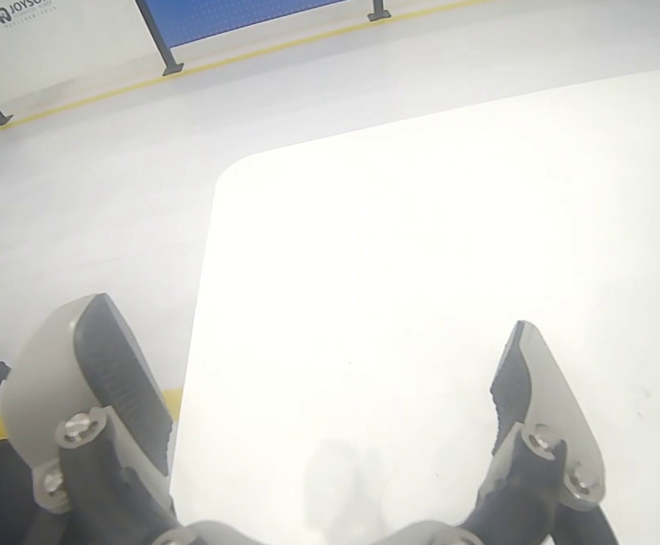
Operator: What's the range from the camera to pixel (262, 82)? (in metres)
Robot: about 2.309m
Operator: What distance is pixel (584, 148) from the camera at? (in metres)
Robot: about 0.370m
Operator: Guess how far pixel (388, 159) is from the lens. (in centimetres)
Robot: about 41.3cm
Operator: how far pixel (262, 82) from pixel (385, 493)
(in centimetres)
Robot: about 246.9cm
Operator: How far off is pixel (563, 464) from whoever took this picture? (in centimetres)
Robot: about 7.6cm
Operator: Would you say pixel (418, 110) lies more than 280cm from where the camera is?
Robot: no
